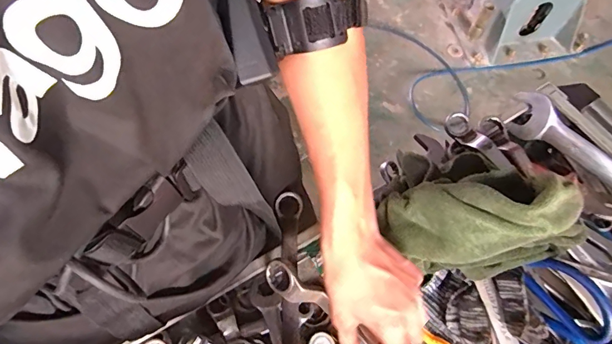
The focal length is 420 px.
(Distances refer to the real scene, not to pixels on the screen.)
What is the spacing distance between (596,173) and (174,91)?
1.674 ft

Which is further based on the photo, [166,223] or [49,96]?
[166,223]

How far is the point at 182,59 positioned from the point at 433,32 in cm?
158.4

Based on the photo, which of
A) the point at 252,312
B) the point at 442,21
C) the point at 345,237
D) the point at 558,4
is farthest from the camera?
the point at 442,21

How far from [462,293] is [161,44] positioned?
37.6 centimetres

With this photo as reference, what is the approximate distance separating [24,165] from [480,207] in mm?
337

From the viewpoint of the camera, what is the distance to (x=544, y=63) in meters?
1.557

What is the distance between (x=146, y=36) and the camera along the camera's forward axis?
20.1 cm

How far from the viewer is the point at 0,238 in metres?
0.191

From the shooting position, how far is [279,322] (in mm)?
468

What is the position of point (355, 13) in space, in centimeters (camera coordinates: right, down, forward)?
(3.4, -11.0, 29.3)

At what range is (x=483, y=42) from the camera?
152.9cm

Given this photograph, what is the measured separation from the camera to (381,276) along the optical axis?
35.2cm

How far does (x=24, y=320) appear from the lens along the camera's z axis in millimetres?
276

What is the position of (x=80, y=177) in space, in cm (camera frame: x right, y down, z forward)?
(-11.9, 0.3, 22.5)

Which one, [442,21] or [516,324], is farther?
[442,21]

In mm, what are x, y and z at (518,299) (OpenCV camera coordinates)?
(204, 122, 406)

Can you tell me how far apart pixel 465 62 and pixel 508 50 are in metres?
0.162

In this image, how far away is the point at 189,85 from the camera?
0.763 ft

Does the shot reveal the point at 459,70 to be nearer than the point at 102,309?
No

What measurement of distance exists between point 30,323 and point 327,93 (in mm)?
257

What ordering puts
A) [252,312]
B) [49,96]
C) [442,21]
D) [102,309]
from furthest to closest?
[442,21]
[252,312]
[102,309]
[49,96]

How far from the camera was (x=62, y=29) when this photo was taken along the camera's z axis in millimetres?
174
